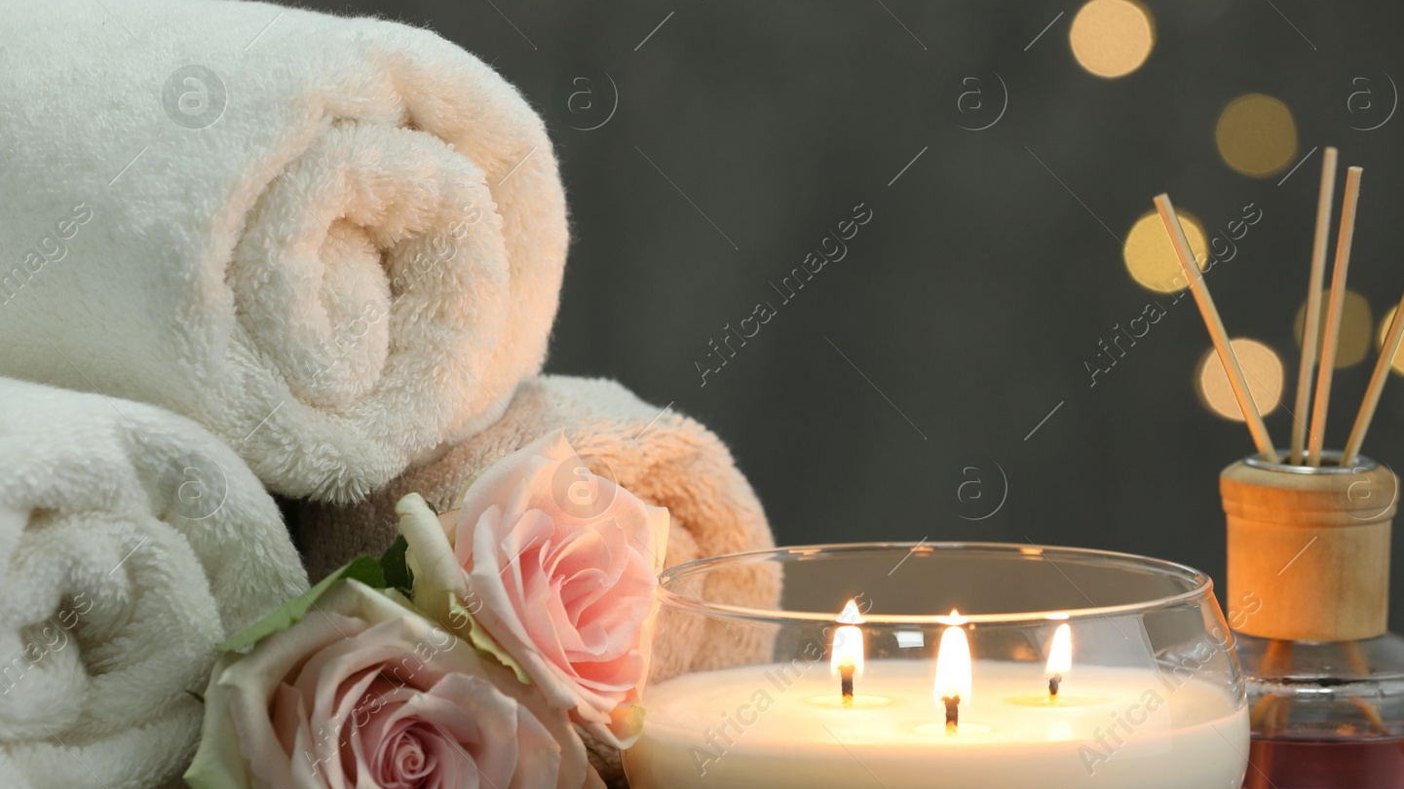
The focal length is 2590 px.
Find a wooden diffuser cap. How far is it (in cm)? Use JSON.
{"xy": [1309, 548], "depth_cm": 70.3}
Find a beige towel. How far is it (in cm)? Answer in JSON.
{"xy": [618, 455], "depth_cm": 70.8}
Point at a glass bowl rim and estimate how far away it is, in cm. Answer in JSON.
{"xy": [935, 619], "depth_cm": 62.3}
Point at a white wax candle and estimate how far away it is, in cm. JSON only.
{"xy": [937, 781], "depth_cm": 61.2}
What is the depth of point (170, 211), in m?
0.641
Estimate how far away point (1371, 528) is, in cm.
70.4
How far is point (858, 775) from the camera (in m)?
0.613
